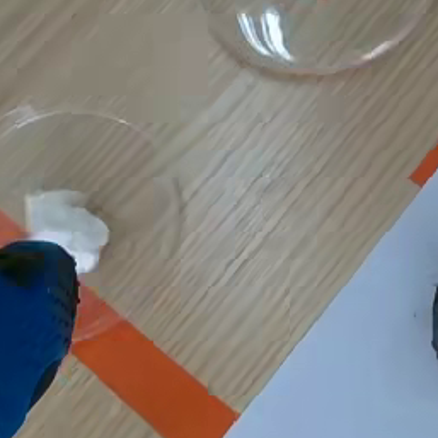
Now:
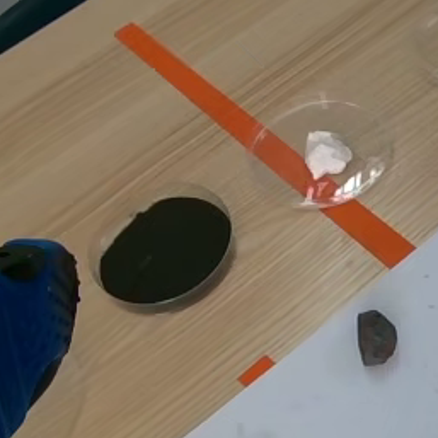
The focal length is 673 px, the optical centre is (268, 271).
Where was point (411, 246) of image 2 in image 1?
[229, 412]
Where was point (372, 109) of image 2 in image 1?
[139, 123]
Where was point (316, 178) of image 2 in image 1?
hidden
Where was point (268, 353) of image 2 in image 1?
out of view
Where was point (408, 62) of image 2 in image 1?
[192, 17]
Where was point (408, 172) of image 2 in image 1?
[210, 253]
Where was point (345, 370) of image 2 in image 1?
out of view
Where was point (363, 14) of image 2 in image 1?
out of view
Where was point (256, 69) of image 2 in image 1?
out of view
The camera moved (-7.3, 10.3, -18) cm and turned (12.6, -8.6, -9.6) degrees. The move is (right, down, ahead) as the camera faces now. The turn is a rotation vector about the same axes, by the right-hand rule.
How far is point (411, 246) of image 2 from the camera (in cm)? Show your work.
Same point in image 1: (229, 412)
Lens distortion: small
With the camera's turn undone = (229, 412) rotated by (-12.6, 8.6, 9.6) degrees = (293, 576)
Disparity in y = 576 - 246 = 330 px
Pixels from centre = 576 - 271 = 305 px
Depth = (focal length * move down - pixels from centre * move ahead) / disparity = (673 * 10.3 - 305 * (-18)) / 330 = (6931.9 - (-5490)) / 330 = 12421.9 / 330 = 37.6 cm
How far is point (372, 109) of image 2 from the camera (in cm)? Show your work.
Same point in image 1: (139, 123)
Lens distortion: small
With the camera's turn undone = (139, 123) rotated by (-12.6, 8.6, 9.6) degrees = (257, 264)
Disparity in y = 264 - 109 = 155 px
Pixels from centre = 264 - 271 = -7 px
Depth = (focal length * move down - pixels from centre * move ahead) / disparity = (673 * 10.3 - (-7) * (-18)) / 155 = (6931.9 - 126) / 155 = 6805.9 / 155 = 43.9 cm
